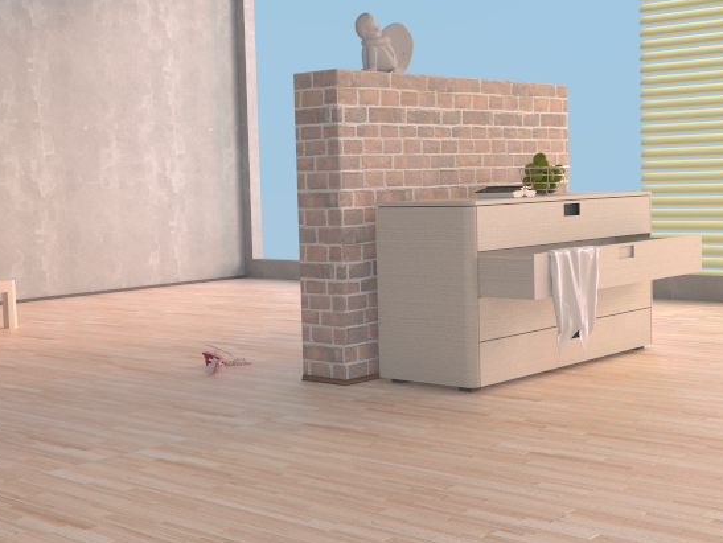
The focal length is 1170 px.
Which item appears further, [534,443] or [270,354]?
[270,354]

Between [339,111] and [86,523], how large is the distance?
6.15ft

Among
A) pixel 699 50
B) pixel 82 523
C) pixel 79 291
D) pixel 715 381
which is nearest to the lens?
pixel 82 523

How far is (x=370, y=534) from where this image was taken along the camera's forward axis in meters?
2.29

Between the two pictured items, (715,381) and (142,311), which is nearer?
(715,381)

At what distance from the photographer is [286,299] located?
6886 millimetres

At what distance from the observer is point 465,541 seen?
223cm

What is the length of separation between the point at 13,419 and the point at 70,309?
3181 mm

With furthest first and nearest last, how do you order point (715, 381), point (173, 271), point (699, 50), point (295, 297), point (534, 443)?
point (173, 271) > point (295, 297) > point (699, 50) > point (715, 381) > point (534, 443)

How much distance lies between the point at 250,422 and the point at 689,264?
6.08 ft

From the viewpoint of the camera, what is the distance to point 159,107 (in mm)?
7892

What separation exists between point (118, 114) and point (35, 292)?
131 centimetres

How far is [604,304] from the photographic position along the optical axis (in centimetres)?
430

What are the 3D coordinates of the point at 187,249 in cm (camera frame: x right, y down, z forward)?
(-121, -16, 810)

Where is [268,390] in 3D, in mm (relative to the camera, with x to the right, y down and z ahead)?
(-309, 396, 3896)

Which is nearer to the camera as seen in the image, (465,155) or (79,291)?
(465,155)

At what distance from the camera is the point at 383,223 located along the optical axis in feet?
12.8

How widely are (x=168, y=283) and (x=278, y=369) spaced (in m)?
3.81

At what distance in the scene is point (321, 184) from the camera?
3.95 metres

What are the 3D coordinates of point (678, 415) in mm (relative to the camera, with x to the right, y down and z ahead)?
(895, 407, 3325)

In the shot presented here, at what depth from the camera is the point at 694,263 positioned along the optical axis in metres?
4.36

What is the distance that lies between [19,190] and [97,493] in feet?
15.8

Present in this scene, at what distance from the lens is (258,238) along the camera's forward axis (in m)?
8.49
